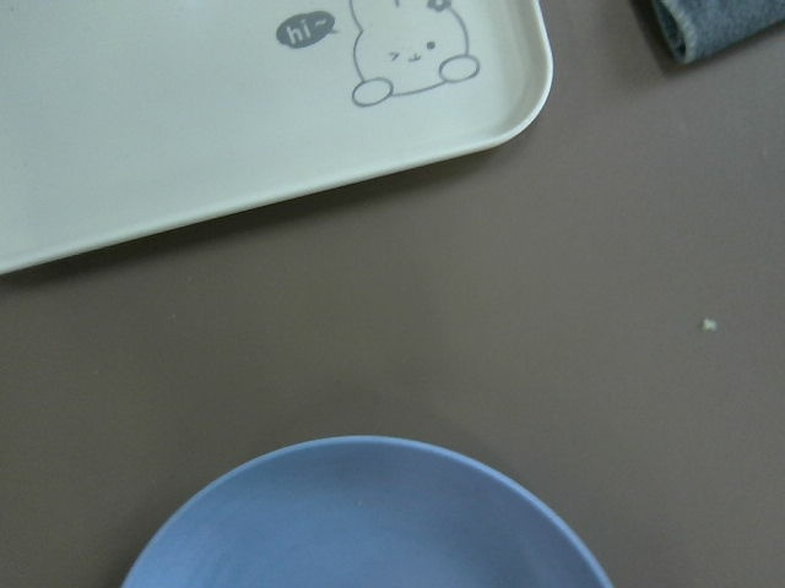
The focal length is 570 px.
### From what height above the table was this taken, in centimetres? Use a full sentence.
The lens's height over the table is 26 centimeters.

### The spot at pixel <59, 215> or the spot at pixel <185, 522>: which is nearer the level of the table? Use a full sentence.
The one that's lower is the spot at pixel <59, 215>.

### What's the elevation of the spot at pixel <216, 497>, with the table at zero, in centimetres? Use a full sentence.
The spot at pixel <216, 497> is 3 centimeters above the table.

